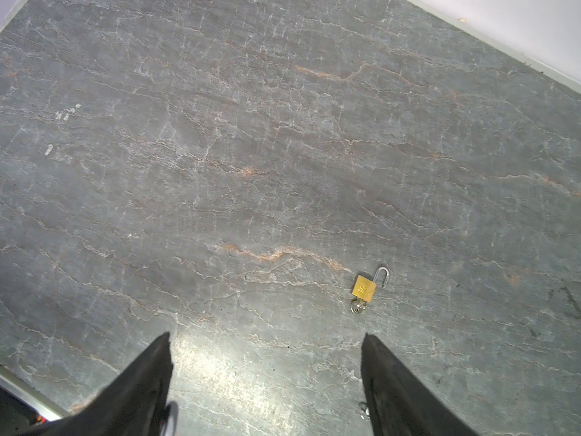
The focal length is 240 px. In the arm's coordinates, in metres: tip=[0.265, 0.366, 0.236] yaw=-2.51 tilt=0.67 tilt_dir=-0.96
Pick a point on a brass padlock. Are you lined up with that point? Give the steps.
Brass padlock: pixel (365, 286)
Where the gripper would land if lowered vertically: (259, 290)
Error right in the image ≈ 0.132 m
Error up in the image ≈ 0.005 m
Image right, in the arm's axes = (cos(yaw), sin(yaw)) = (cos(-2.51), sin(-2.51)) = (-0.807, -0.590)
Image up, in the arm's axes = (-sin(yaw), cos(yaw)) = (0.590, -0.807)
Move = error right * image right + error up * image up = 0.132 * (-0.807, -0.590) + 0.005 * (0.590, -0.807) = (-0.104, -0.082) m
New position = tip + move = (0.265, 0.366) + (-0.104, -0.082) = (0.161, 0.284) m
Distance to move = sqrt((-0.104)^2 + (-0.082)^2) = 0.132 m
Lined up (within 0.02 m)? 0.132 >= 0.02, so no
